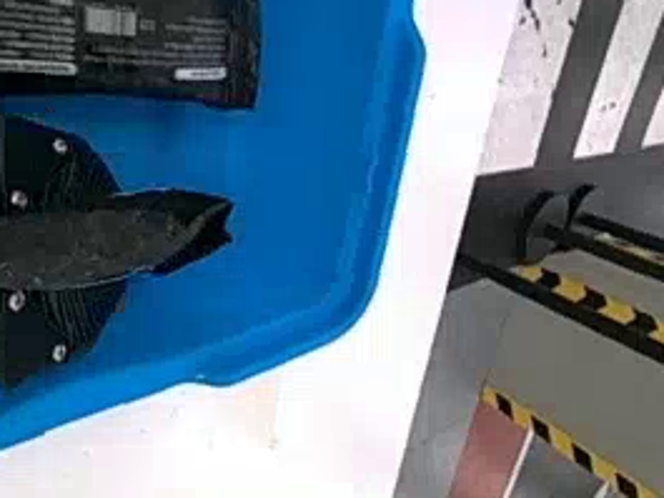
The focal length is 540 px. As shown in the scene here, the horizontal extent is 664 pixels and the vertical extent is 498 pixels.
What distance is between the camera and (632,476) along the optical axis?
221.2 cm

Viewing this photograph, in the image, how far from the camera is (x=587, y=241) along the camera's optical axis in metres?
2.215

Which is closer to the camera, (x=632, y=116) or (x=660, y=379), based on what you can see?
(x=660, y=379)

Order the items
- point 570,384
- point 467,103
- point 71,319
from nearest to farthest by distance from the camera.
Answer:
point 71,319, point 467,103, point 570,384

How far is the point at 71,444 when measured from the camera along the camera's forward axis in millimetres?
248

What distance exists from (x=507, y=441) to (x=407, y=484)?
1006 mm

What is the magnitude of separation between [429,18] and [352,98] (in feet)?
0.427

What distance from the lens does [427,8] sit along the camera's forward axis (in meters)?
0.294

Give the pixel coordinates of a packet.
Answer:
[171, 231]

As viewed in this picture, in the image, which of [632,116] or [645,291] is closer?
[645,291]

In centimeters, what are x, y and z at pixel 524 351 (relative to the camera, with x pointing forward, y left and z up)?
(247.1, -85.3, -45.9)

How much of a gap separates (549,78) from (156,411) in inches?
78.15

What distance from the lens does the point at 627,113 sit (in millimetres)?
2519

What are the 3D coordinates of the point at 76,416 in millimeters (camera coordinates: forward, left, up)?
(159, 78, -51)

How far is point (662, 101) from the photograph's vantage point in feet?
9.016

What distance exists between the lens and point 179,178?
0.230 meters

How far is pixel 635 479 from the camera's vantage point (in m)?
2.203

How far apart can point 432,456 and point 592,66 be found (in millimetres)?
1825
